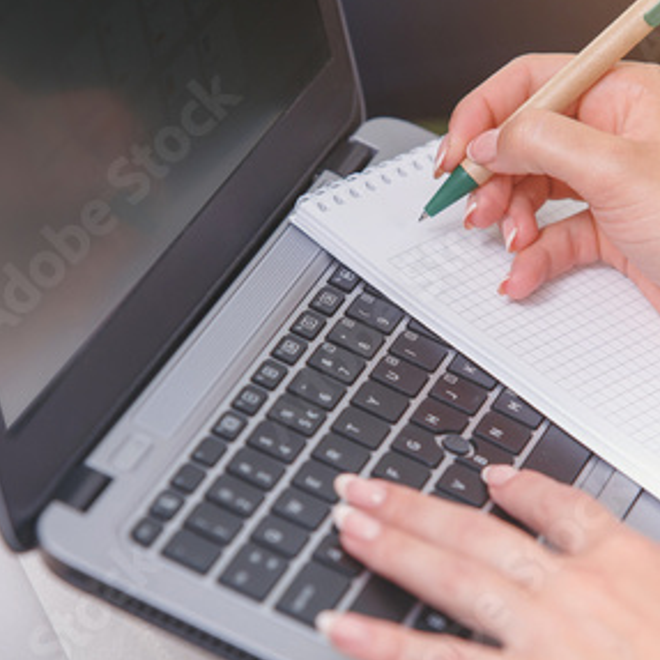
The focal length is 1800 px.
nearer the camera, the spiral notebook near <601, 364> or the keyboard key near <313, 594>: the keyboard key
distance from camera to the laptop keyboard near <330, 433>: 55.7 centimeters
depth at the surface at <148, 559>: 51.7 centimeters
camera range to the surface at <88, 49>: 54.9 centimeters
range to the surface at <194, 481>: 53.4 centimeters
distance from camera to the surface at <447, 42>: 80.8 centimeters
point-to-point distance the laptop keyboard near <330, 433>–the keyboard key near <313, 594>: 6.0 centimeters
